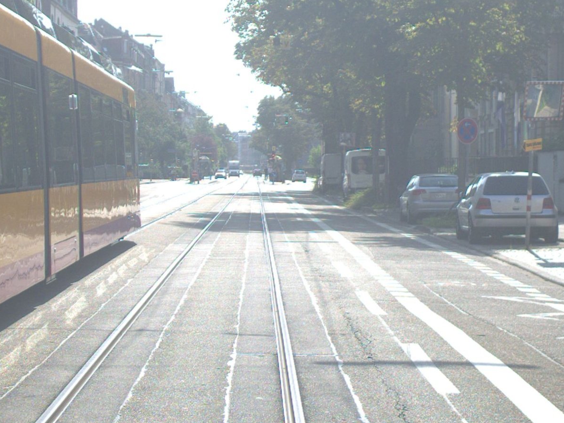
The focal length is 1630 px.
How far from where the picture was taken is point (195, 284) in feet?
65.8

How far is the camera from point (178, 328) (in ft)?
49.0

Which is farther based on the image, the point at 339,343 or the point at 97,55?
the point at 97,55

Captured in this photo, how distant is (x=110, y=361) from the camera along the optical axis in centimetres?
1234

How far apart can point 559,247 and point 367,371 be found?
19.1m

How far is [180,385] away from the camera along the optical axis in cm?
1104

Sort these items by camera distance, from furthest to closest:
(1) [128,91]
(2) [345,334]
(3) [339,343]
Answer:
(1) [128,91], (2) [345,334], (3) [339,343]

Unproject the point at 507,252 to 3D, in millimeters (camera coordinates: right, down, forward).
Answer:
(4069, 736, 29672)

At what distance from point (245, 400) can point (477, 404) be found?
1.48 m

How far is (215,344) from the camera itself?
1356cm

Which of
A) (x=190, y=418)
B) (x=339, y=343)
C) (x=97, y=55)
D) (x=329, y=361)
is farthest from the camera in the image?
(x=97, y=55)

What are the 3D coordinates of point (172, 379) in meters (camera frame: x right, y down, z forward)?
(-0.78, 1.17, 11.48)

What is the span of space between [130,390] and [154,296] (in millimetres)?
7643

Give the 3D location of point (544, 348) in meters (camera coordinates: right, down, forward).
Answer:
(2.22, 1.15, 13.92)

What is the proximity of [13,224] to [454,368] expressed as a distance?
13.5 ft

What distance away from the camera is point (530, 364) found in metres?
12.8

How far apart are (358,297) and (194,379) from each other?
7.65 meters

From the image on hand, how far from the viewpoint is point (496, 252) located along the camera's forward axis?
99.5ft

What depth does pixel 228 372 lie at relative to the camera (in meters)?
11.8

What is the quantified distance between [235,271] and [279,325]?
7.80 meters

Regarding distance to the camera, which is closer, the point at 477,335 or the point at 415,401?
the point at 415,401

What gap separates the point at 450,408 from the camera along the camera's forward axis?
10120 mm

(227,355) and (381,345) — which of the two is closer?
(227,355)
